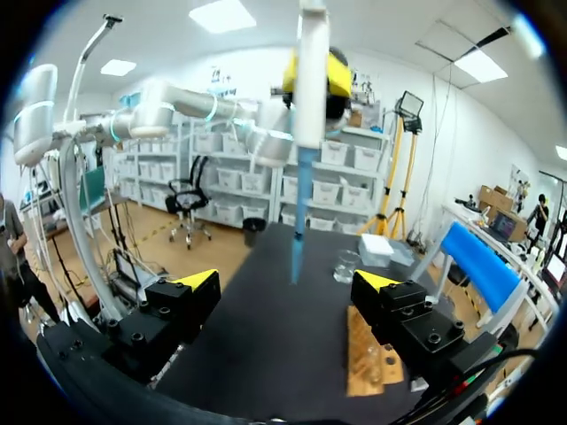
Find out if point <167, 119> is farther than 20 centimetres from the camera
Yes
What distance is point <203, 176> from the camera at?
212.4 centimetres
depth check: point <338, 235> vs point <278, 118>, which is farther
Point <338, 235>
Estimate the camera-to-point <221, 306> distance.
38.0 centimetres
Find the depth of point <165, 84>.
36.4 centimetres
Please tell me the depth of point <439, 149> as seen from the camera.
190.9 centimetres
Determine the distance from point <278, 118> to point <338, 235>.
60.5 centimetres
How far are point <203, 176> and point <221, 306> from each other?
204.4 centimetres
